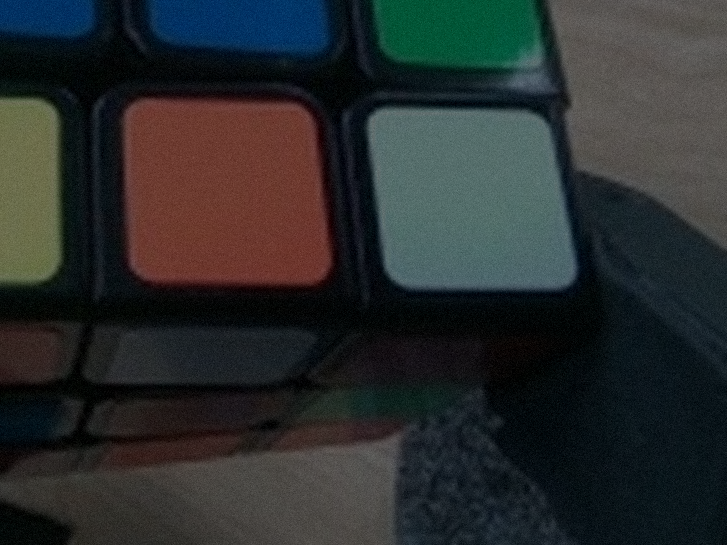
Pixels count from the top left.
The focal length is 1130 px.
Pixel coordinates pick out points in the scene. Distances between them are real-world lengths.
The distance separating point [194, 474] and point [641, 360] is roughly 21 cm.
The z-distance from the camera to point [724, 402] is 8 cm.
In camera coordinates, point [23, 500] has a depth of 30 cm.
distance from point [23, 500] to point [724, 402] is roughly 26 cm
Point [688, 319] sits 8 cm from the camera.
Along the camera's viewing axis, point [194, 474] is 28 cm out.
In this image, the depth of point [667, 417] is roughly 8 cm.
